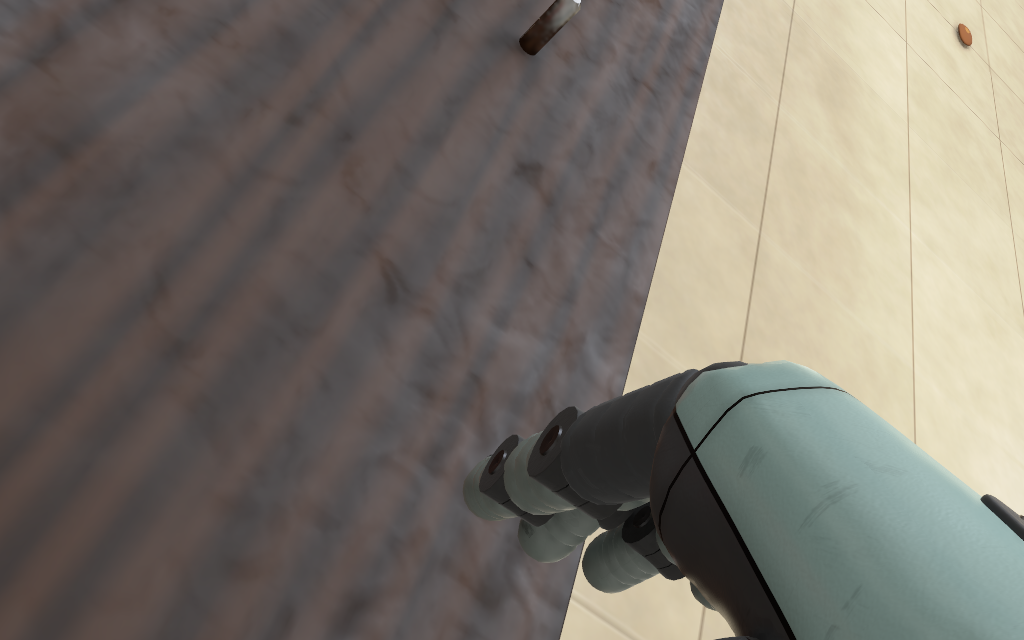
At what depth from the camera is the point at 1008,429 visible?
280.7 cm

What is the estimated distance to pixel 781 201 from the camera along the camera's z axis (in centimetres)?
258.7

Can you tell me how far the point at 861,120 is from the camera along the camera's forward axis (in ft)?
10.47

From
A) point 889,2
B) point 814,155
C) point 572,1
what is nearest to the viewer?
point 572,1

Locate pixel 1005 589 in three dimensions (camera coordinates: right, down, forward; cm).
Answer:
(4.3, 2.3, 8.5)

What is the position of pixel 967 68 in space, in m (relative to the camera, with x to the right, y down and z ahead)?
(1.957, -1.081, 4.201)

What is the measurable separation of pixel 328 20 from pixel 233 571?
0.33 meters

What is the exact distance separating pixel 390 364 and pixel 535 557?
27.0 cm

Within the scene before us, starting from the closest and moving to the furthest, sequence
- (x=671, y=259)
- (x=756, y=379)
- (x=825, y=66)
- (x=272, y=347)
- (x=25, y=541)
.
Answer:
1. (x=756, y=379)
2. (x=25, y=541)
3. (x=272, y=347)
4. (x=671, y=259)
5. (x=825, y=66)

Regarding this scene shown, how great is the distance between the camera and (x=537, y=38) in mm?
673

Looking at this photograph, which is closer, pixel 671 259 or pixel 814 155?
pixel 671 259

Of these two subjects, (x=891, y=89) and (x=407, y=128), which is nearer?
(x=407, y=128)

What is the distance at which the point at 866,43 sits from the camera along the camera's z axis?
11.673 feet

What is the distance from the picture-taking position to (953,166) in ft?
11.58

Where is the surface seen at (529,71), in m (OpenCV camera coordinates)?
(0.012, -0.172, 0.675)

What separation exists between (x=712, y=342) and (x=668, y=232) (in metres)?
0.27

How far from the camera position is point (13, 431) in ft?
1.18

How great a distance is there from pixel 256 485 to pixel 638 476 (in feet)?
0.94

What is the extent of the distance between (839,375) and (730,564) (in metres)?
2.38

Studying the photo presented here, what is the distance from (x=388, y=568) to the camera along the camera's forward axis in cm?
43.0

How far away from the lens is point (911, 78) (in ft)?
12.10

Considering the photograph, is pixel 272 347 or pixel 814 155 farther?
pixel 814 155

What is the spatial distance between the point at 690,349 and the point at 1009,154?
268.9 cm
